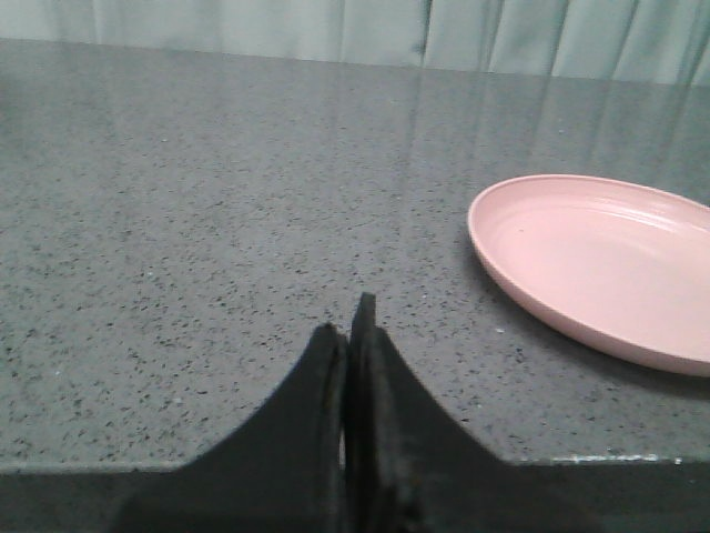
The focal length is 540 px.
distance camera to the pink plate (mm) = 342
